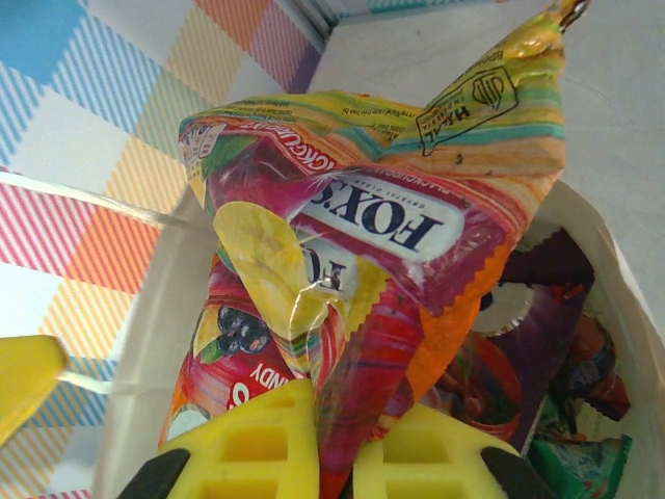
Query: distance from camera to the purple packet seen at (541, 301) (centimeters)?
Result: 14.8 centimeters, roughly.
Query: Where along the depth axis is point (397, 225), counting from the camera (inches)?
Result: 2.3 inches or so.
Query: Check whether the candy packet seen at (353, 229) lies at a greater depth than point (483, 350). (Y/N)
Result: N
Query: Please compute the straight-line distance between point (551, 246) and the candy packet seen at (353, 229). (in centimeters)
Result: That's roughly 12.3 centimeters.
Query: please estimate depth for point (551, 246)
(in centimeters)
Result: Around 15.4 centimeters.
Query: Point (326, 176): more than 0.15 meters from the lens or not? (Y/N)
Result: N
